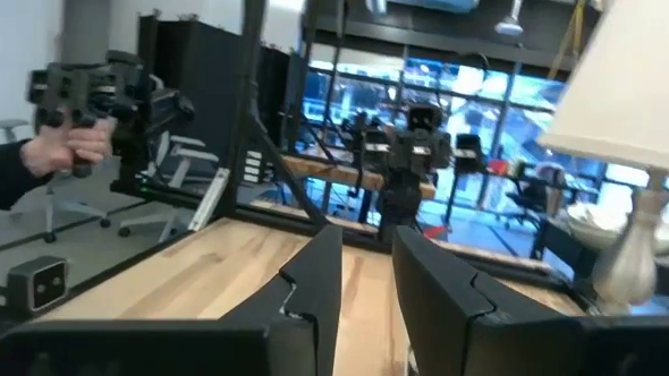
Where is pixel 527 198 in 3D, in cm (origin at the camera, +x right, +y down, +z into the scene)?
(235.3, 13.0, 443.5)

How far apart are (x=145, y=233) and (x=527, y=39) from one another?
14.484 feet

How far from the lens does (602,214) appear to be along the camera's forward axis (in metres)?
1.301

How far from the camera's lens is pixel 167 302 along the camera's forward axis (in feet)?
1.506

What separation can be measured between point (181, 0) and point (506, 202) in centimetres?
417.7

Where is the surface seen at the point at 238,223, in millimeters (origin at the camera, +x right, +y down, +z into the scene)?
(-204, 76, 791)

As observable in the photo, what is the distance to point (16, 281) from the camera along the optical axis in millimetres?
371

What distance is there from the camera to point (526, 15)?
415.4 centimetres

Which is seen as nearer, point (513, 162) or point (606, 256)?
point (606, 256)

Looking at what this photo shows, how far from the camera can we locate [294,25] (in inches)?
152.61

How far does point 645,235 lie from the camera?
0.421m

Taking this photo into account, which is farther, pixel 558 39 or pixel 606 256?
pixel 558 39

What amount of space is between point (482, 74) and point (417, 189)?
13.680 feet

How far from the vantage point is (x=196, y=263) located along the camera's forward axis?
575 mm

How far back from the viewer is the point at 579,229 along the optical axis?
48.57 inches

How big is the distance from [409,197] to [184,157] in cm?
193.5

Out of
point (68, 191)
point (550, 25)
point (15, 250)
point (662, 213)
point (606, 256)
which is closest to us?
point (662, 213)

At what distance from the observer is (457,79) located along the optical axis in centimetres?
438.5

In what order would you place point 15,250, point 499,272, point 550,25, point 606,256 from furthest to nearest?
1. point 550,25
2. point 15,250
3. point 499,272
4. point 606,256

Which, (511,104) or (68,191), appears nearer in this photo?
(68,191)

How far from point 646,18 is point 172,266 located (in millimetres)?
653

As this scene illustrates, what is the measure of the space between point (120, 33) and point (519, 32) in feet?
13.827

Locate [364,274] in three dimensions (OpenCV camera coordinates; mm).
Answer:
(53, 152, 649)
